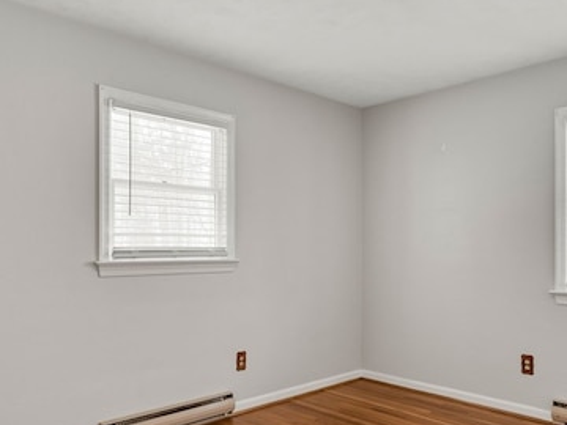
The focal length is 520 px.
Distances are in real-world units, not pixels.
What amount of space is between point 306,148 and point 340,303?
1.43 meters

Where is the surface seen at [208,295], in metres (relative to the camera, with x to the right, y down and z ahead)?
(-0.53, 0.59, 3.66)

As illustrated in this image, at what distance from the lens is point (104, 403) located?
3096 mm

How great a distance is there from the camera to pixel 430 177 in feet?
14.3

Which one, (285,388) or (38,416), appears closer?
(38,416)

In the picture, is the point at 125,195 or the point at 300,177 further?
the point at 300,177

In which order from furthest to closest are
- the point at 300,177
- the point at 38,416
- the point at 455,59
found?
the point at 300,177, the point at 455,59, the point at 38,416

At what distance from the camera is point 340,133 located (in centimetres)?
476

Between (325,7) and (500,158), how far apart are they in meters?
1.87

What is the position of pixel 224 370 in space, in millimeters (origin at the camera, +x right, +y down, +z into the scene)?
(-428, 1161, 3715)

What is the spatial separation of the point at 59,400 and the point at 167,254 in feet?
3.55

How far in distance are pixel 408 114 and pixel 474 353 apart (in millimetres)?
2101

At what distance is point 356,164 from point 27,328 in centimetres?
314

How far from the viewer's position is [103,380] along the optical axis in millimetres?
3096

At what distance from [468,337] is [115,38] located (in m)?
3.32

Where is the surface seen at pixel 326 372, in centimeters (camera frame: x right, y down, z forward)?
(39, 143, 450)

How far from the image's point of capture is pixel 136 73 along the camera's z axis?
3383 millimetres

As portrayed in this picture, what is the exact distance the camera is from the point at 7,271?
9.12ft

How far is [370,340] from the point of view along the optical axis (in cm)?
476

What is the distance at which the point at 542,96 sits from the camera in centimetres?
370

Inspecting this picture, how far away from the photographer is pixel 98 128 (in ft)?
10.4

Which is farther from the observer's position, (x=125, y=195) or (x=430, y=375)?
(x=430, y=375)

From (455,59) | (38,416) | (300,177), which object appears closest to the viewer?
(38,416)
